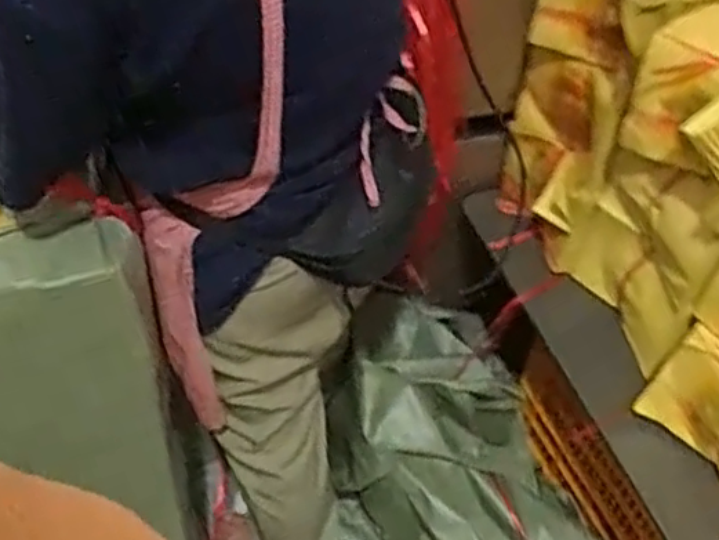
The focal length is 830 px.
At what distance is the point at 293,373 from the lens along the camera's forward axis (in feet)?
3.354

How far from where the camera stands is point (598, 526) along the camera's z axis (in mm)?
1401

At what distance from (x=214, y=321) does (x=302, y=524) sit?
403 mm

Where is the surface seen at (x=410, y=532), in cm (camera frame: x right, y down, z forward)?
(9.0, 45.8, 141.1)

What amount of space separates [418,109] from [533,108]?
1.958 ft

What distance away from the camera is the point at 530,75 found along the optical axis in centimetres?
138.2

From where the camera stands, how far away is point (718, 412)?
1.123 m

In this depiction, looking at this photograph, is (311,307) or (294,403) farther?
(294,403)

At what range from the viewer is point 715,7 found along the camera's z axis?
104.6cm

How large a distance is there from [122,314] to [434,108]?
0.547 meters

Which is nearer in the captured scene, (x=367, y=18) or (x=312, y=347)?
(x=367, y=18)

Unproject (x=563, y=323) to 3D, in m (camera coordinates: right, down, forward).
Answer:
(0.355, 0.094, 1.413)

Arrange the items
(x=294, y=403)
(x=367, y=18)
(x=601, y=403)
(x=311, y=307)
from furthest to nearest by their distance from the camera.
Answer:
1. (x=601, y=403)
2. (x=294, y=403)
3. (x=311, y=307)
4. (x=367, y=18)

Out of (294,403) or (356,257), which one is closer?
(356,257)

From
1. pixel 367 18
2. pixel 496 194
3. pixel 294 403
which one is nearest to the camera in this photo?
pixel 367 18

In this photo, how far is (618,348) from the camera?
4.521 ft

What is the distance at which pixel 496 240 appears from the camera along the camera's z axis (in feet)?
5.022

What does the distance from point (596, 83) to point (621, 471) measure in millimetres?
653

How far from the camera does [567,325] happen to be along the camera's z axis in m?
1.412

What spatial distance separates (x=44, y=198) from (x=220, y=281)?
186mm

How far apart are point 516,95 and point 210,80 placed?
856 millimetres

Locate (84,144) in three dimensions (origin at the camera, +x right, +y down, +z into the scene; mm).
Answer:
(-236, -107, 741)

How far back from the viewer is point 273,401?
1050mm
